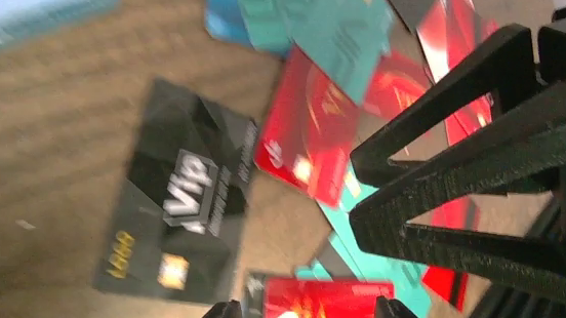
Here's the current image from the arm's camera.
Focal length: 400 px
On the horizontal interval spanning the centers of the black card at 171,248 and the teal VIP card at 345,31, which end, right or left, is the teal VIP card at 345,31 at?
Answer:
right
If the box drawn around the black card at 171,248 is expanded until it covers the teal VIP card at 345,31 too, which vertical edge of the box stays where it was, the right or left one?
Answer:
left
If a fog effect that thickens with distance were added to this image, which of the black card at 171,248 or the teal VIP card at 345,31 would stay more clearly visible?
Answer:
the black card
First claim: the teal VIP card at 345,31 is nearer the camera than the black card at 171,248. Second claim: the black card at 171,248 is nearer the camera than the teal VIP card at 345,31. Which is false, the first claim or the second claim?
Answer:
the first claim
